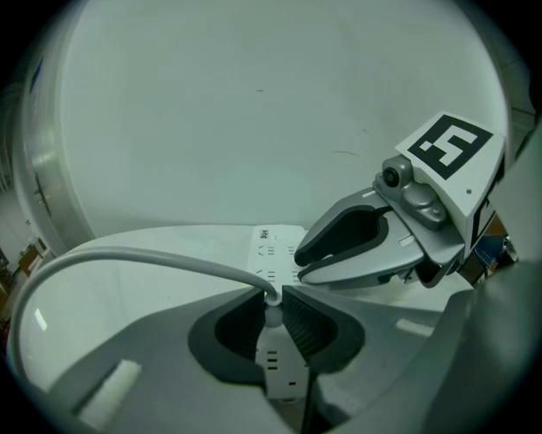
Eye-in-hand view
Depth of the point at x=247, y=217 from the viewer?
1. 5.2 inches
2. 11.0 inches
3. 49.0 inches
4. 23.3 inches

2.

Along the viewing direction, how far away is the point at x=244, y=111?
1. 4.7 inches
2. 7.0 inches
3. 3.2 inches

2.

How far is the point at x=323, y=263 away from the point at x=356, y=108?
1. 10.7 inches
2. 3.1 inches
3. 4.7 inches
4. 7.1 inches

1.

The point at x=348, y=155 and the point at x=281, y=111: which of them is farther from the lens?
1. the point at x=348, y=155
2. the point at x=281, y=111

1.

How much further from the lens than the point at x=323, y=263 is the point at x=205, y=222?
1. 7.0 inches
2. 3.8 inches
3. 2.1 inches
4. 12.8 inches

1.

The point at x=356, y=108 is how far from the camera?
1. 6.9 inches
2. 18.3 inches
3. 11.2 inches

1.

